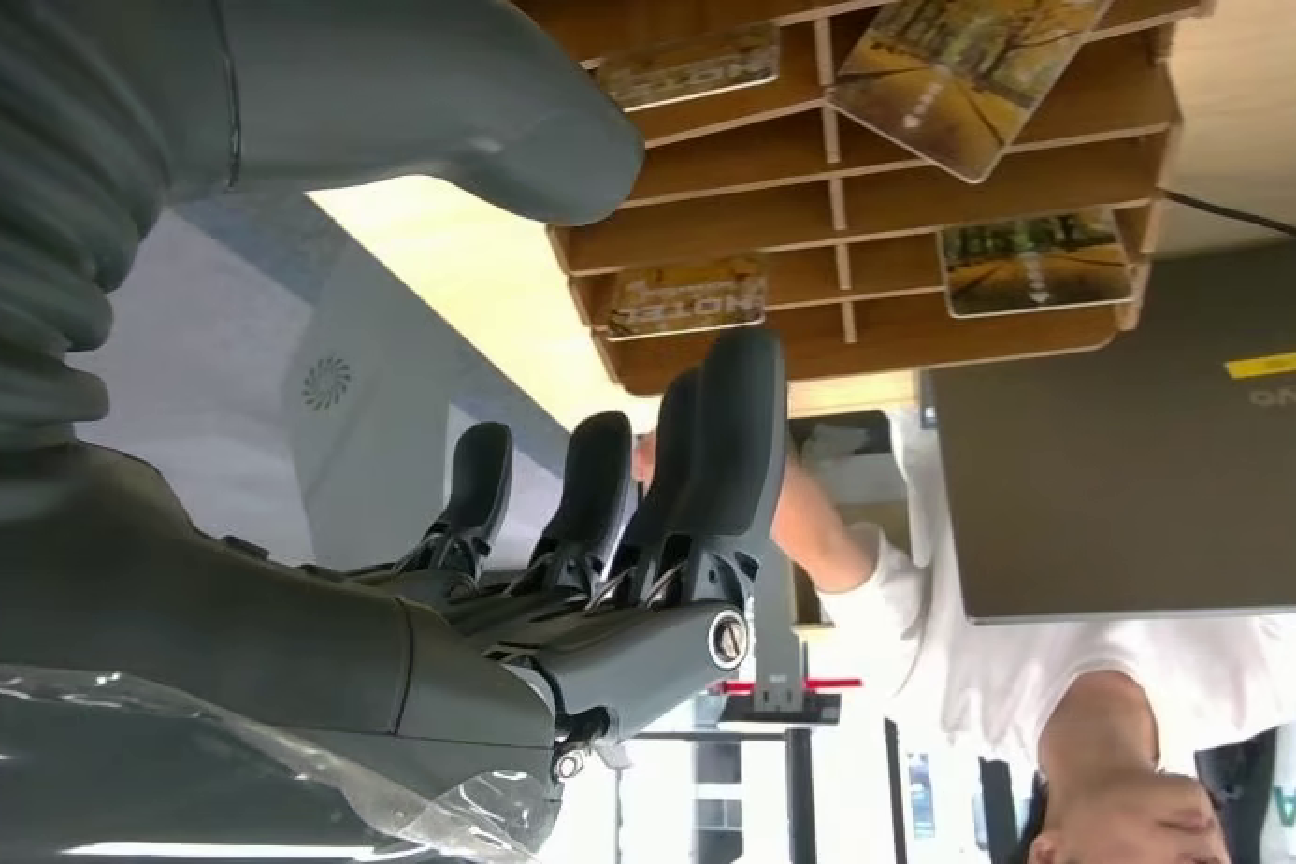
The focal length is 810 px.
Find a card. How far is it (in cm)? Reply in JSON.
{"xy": [1027, 262], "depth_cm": 25.6}
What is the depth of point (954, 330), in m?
0.31
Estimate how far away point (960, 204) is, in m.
0.27
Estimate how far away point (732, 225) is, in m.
0.29
